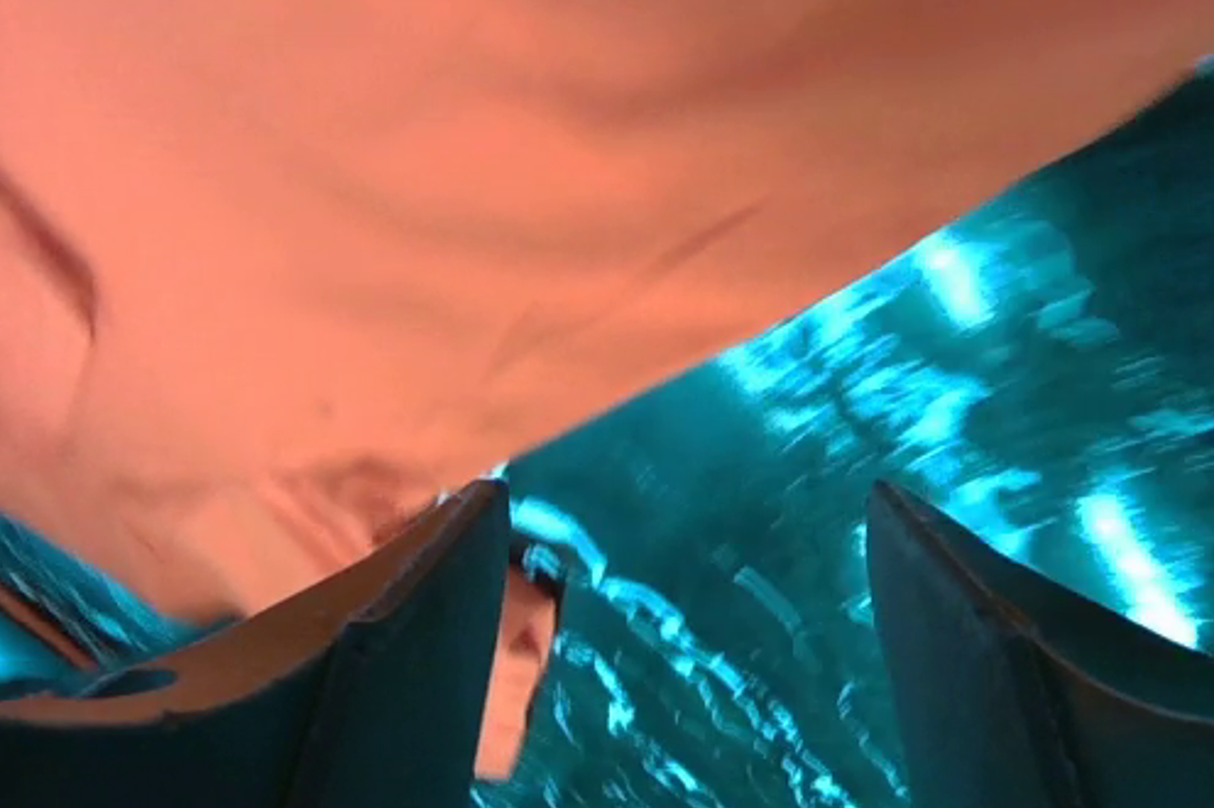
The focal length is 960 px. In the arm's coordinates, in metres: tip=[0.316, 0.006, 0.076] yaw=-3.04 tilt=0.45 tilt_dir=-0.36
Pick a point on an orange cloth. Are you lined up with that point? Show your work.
Orange cloth: at (373, 123)
Spot straight below the gripper: (815, 284)
Offset right in the picture ≈ -0.106 m
Offset up in the picture ≈ 0.019 m
Picture right, in the arm's axes = (cos(yaw), sin(yaw)) = (cos(-3.04), sin(-3.04)) = (-0.995, -0.101)
Picture up, in the arm's axes = (-sin(yaw), cos(yaw)) = (0.101, -0.995)
Move = offset right × picture right + offset up × picture up = -0.106 × (-0.995, -0.101) + 0.019 × (0.101, -0.995) = (0.107, -0.008) m
Goal = tip + move = (0.316, 0.006) + (0.107, -0.008) = (0.423, -0.002) m
Length of the move = √(0.107² + (-0.008)²) = 0.107 m
Lined up (within 0.02 m)? 0.107 ≥ 0.02, so no
